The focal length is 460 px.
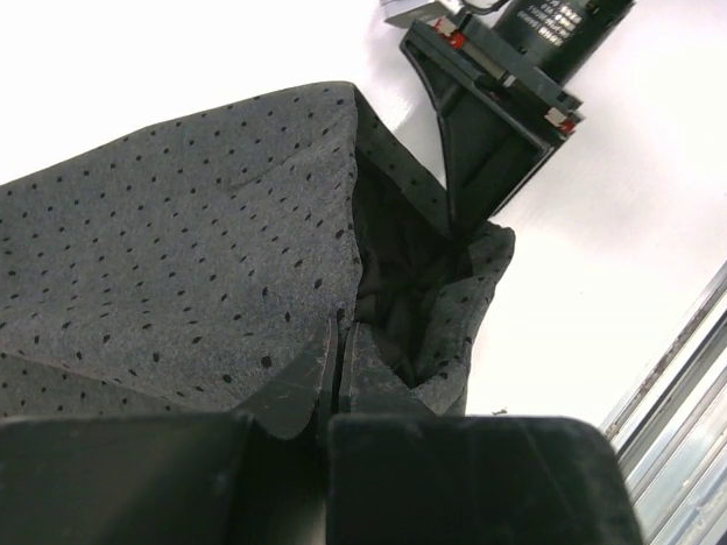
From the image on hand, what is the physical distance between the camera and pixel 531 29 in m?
0.246

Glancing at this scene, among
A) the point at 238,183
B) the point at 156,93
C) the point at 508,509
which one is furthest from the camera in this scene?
the point at 156,93

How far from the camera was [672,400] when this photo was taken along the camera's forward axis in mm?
360

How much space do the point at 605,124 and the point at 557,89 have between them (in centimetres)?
15.1

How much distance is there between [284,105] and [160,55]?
0.153m

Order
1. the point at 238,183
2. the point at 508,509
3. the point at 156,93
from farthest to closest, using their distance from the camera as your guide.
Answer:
1. the point at 156,93
2. the point at 238,183
3. the point at 508,509

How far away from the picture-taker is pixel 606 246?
1.190 ft

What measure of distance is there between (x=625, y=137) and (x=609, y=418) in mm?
225

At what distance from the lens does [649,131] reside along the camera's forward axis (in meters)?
0.363

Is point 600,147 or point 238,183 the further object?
point 600,147

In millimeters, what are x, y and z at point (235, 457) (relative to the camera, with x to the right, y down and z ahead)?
(-10, 15, 37)

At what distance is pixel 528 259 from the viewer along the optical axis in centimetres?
36.1

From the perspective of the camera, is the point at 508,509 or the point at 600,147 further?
the point at 600,147

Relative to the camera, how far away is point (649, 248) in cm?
36.3

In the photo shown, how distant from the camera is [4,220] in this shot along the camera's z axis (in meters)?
0.309

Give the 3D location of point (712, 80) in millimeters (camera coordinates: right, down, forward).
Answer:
(279, -153, 364)

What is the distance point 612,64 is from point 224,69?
309 millimetres

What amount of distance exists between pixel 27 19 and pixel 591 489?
479 millimetres

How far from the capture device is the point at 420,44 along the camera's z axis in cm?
24.9

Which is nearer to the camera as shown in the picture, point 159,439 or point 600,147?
point 159,439

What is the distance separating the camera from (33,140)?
35.6 cm

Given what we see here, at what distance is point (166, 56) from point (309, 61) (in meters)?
0.113

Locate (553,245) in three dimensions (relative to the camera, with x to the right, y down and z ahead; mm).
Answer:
(152, -22, 362)
